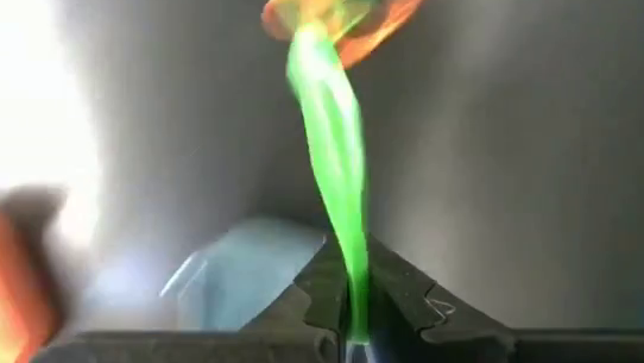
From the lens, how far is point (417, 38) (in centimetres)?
20.0

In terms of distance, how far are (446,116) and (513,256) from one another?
0.098 metres

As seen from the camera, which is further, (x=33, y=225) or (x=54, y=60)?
(x=33, y=225)

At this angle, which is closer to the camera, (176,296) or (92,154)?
(92,154)

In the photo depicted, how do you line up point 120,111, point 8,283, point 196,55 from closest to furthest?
point 196,55 < point 120,111 < point 8,283

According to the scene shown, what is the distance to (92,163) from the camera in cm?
27.8

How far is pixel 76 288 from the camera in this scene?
1.103ft

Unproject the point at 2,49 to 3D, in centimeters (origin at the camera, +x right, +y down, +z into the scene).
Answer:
(-21.8, -9.0, 25.7)

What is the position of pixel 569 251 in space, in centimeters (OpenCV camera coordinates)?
(14.6, 4.1, 22.7)

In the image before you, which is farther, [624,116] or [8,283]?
[8,283]

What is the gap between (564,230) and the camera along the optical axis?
0.223m

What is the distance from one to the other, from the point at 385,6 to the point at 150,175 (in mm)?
191

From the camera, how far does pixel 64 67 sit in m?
0.252

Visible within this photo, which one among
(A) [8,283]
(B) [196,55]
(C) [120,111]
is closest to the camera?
(B) [196,55]

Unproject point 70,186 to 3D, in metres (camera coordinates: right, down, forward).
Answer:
(-0.194, 0.004, 0.291)

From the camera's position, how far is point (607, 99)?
19.2cm

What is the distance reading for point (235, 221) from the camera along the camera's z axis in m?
0.270

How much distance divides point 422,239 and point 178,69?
18.5cm

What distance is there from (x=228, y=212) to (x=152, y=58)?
11.0 cm

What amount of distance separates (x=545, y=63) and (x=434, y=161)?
0.073 metres

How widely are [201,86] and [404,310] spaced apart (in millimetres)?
209

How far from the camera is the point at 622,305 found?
233mm

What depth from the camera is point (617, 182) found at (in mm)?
207
